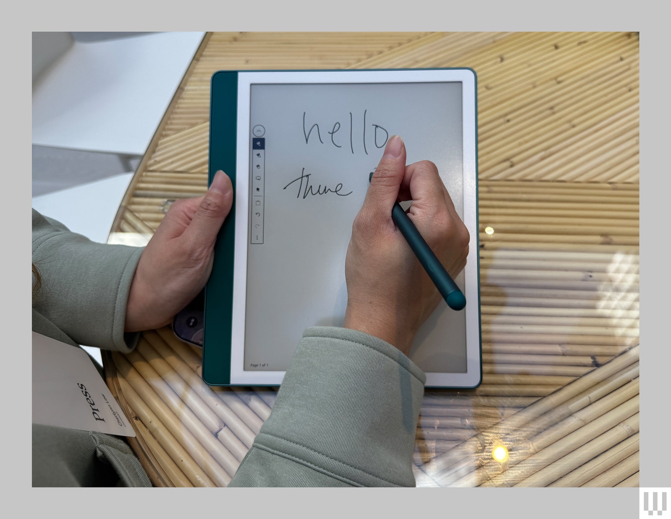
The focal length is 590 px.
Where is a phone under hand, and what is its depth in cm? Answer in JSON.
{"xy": [191, 321], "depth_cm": 44.7}
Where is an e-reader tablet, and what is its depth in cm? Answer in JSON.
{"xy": [318, 208], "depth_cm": 43.7}
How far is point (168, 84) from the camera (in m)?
0.51
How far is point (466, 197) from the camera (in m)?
0.43
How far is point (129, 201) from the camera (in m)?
0.48
